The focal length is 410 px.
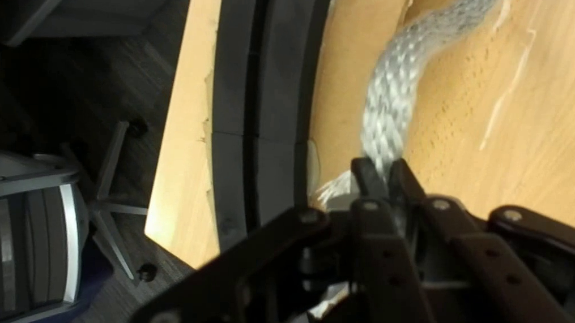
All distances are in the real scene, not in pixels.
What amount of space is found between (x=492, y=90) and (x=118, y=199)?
1.707m

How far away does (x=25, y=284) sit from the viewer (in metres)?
1.319

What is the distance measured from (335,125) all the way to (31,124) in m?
2.241

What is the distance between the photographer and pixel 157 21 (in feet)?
5.232

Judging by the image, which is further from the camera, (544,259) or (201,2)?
(201,2)

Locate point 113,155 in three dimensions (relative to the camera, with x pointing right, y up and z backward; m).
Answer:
(-0.701, 0.022, -1.724)

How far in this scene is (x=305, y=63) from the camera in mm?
242

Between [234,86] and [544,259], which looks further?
[234,86]

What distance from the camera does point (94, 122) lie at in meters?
1.881

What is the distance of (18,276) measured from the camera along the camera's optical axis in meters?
1.293

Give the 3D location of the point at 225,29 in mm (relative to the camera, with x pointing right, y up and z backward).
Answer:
(-38, 82, -261)

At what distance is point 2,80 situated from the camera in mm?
2161

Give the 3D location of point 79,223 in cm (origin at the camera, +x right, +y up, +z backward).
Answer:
(-64.1, -19.2, -132.2)

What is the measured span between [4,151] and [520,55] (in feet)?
4.955

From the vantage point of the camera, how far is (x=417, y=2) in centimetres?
27.0

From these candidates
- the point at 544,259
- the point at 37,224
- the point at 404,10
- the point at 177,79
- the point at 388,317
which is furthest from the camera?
the point at 37,224

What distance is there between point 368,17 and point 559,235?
0.166m

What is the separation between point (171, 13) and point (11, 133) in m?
1.239

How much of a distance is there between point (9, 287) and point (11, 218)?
0.740ft

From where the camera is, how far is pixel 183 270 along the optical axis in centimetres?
178.1

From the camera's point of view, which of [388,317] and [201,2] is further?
[201,2]

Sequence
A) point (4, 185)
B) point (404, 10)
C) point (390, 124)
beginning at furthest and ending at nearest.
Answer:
point (4, 185) → point (404, 10) → point (390, 124)

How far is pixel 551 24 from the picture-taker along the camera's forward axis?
23.5 cm
